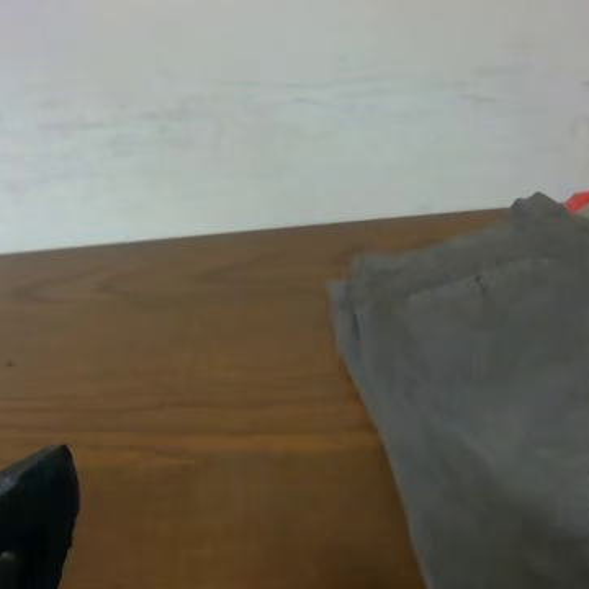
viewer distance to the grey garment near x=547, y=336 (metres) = 0.366
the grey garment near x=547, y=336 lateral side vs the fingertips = right
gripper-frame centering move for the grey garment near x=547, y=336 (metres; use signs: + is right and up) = (0.145, -0.108)
